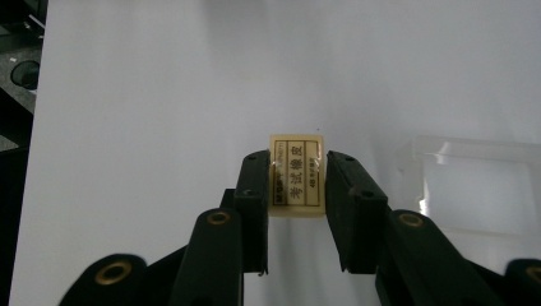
Q: Estimate how far the spot at pixel <439, 213> lies from the eraser at pixel <296, 175> in the physical scene. I need it in mm.
A: Around 92mm.
Q: Estimate how far the spot at pixel <100, 194> lies from the spot at pixel <354, 237> in the physical scene. I need it in mm.
A: Around 137mm.
Q: Estimate how far the spot at pixel <13, 82> lies from the spot at pixel <47, 97> in the physical scene. I need it in mm.
A: Around 986mm.
Q: Estimate how far the spot at pixel <488, 121> lies from the spot at pixel <95, 111> in the physical scene. I need it in mm.
A: Around 226mm.
Q: The eraser at pixel <296, 175>: less than 51mm from camera?
A: No.
